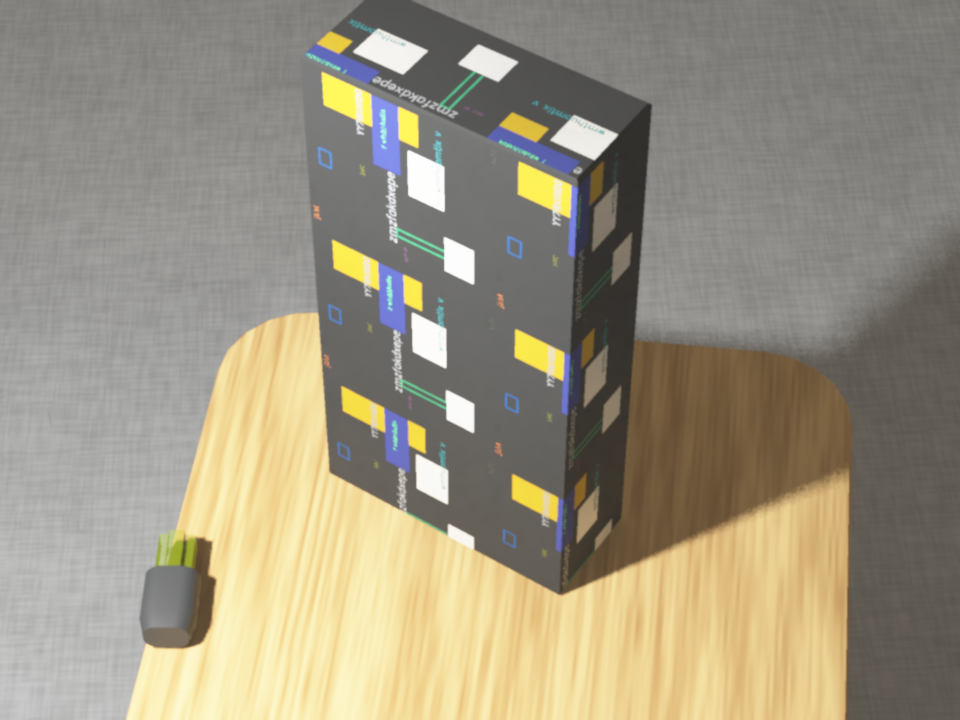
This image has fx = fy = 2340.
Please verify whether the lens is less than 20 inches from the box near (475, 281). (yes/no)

no

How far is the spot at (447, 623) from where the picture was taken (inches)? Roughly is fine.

about 29 inches

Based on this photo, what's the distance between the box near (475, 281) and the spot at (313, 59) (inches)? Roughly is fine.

about 3 inches

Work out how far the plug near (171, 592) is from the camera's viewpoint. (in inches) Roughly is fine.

about 29 inches

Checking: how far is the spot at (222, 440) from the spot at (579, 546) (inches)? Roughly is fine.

about 5 inches

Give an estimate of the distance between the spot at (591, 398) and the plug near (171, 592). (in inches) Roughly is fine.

about 6 inches

